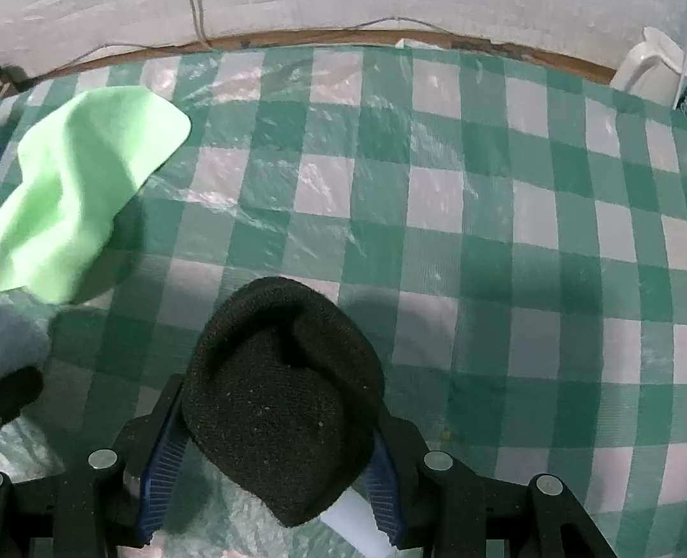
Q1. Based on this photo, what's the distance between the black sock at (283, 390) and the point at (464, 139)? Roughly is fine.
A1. approx. 177 millimetres

